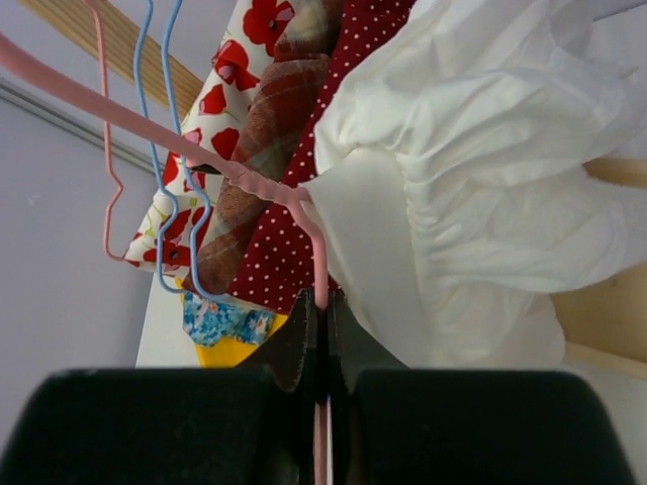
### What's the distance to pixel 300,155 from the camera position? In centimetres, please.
32.5

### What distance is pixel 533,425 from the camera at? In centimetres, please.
3.1

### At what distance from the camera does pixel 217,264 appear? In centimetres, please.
32.8

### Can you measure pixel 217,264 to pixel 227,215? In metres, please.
0.041

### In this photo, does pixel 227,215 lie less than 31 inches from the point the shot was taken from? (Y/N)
Y

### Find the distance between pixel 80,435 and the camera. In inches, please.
1.2

